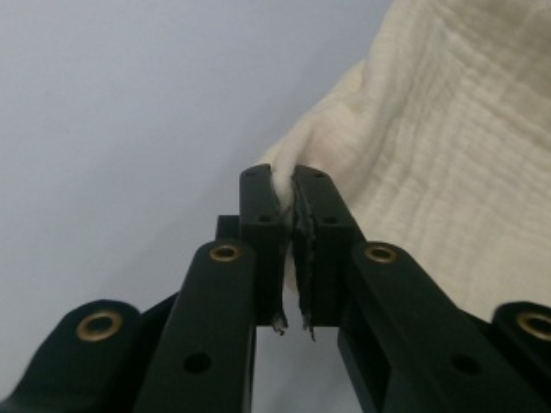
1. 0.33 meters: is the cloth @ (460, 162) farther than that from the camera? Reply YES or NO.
NO
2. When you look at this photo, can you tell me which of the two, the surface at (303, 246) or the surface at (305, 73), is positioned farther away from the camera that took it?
The surface at (305, 73)
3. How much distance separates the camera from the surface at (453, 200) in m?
Approximately 0.165 meters
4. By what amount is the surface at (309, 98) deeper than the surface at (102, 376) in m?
Approximately 0.170 meters
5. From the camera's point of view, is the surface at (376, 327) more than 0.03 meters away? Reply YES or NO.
YES
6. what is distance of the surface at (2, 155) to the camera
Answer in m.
Approximately 0.186 meters
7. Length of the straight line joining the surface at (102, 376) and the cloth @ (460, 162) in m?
Approximately 0.167 meters
